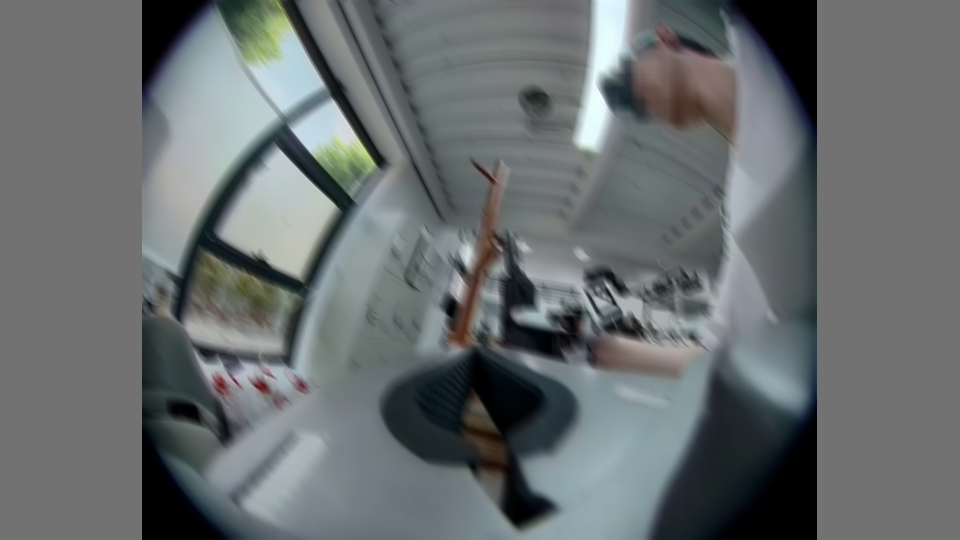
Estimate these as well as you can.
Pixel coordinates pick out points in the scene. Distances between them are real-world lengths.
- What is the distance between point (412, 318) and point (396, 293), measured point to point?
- Straight-line distance, point (412, 318) to point (396, 293): 0.4 meters.
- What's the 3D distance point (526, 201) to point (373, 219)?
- Measured in 3D, the distance from point (526, 201) to point (373, 219) is 1.9 meters.
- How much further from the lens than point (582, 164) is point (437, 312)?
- Seen from the camera, point (437, 312) lies further off than point (582, 164) by about 0.6 meters.
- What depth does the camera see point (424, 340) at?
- The range from the camera to point (424, 340) is 1.7 meters.
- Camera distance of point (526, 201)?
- The range from the camera to point (526, 201) is 2.1 meters.
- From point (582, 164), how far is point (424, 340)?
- The vector from point (582, 164) to point (424, 340) has a length of 2.6 meters.
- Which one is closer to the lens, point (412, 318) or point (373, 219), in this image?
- Of the two, point (412, 318) and point (373, 219), the one nearest the camera is point (373, 219).
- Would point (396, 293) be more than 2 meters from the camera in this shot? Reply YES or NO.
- NO
